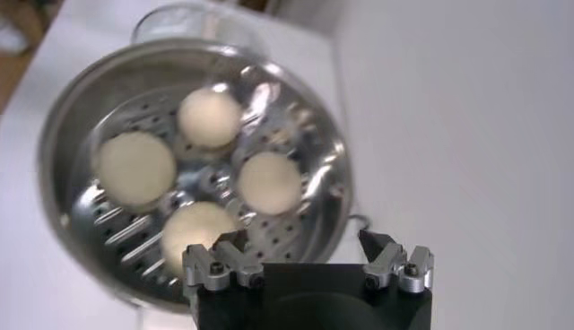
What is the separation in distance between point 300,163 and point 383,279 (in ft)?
0.786

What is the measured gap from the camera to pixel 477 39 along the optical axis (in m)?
0.400

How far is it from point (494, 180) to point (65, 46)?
0.704 metres

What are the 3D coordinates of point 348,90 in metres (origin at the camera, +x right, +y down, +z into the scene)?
(0.144, -0.188, 0.725)

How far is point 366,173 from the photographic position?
23.86 inches

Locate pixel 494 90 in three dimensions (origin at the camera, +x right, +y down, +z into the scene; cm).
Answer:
(25.6, -9.5, 36.5)

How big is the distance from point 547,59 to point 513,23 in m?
0.072

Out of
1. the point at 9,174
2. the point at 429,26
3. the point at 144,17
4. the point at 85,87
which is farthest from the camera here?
the point at 144,17

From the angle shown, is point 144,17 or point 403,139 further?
point 144,17

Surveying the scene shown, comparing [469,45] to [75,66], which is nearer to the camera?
[469,45]

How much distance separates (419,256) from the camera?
0.166 m

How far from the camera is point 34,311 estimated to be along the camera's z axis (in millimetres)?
351

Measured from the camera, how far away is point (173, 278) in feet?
0.949

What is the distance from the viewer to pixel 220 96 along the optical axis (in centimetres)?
35.2

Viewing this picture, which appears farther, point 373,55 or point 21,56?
point 21,56

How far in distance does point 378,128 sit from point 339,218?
1.103 feet

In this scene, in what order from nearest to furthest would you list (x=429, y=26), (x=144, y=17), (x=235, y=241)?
(x=235, y=241) → (x=429, y=26) → (x=144, y=17)

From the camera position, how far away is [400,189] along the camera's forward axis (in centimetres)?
49.8

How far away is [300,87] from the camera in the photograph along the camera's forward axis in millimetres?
373

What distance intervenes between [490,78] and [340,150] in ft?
0.723

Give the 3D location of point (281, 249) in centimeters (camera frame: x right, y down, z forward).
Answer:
(-1.1, 9.7, 34.3)

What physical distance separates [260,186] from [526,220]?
0.286 m

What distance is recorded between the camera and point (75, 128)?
278 mm
